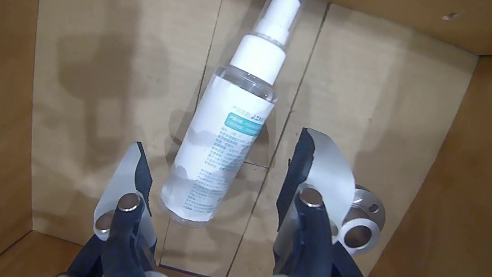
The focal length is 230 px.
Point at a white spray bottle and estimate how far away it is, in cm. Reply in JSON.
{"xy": [231, 131], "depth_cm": 11.5}
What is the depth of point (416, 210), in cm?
15.5
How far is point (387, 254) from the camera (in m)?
0.170
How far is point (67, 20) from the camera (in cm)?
14.0
